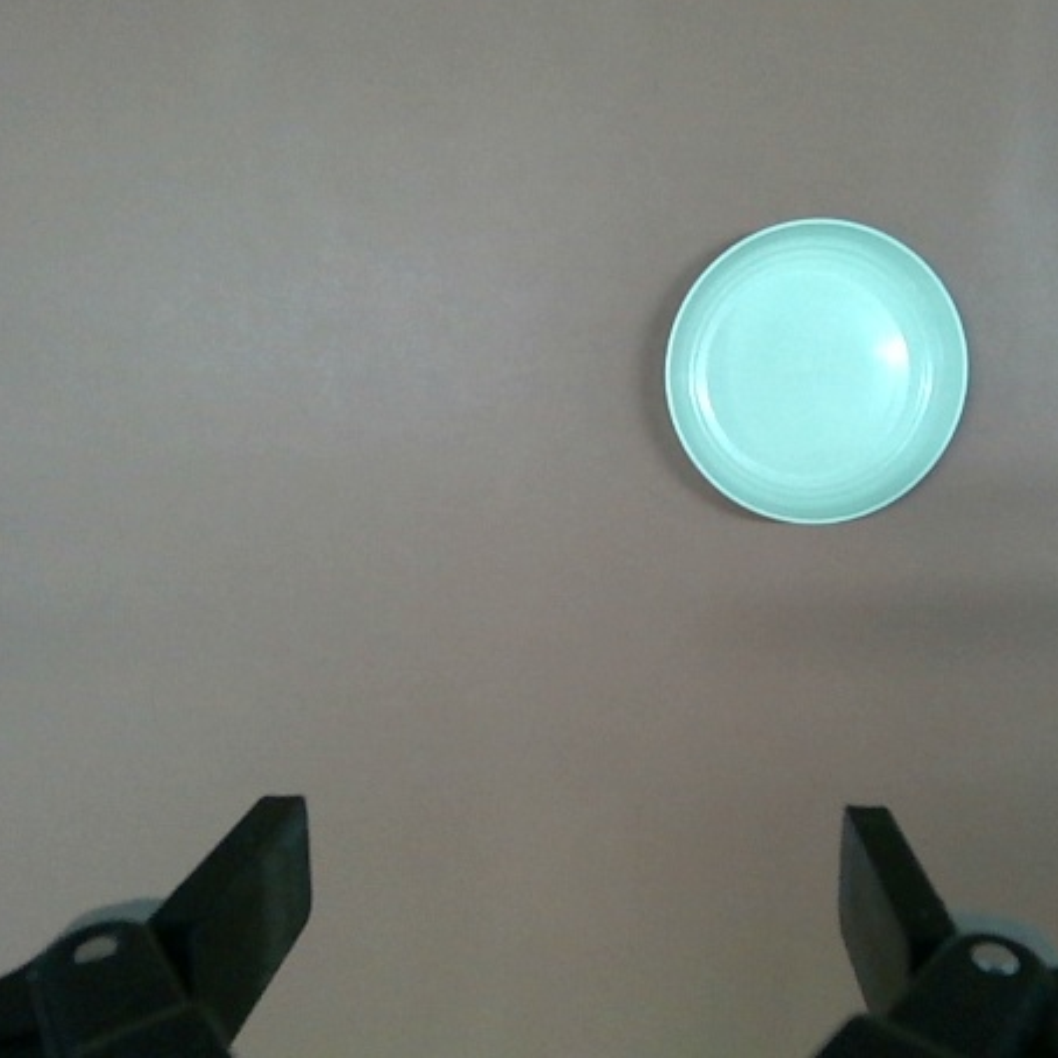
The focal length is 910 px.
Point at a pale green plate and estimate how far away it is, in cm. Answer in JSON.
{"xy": [816, 346], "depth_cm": 61.4}
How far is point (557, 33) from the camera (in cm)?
59.6
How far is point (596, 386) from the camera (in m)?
0.62
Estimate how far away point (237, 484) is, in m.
0.63
